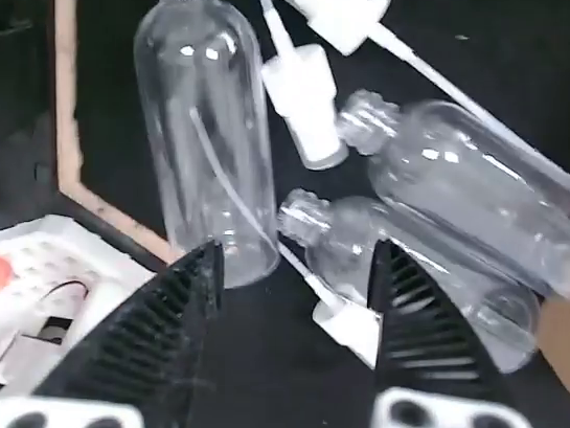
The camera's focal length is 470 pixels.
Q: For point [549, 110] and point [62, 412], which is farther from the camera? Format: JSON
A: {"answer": "point [549, 110]"}
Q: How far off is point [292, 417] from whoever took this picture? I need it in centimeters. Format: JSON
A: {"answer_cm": 26.4}
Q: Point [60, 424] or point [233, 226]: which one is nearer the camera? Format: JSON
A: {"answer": "point [60, 424]"}
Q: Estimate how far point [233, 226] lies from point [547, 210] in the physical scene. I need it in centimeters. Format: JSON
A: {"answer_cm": 11.1}
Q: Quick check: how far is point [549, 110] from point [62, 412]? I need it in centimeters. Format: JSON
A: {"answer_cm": 19.2}
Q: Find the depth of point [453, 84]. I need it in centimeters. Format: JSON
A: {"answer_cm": 18.2}
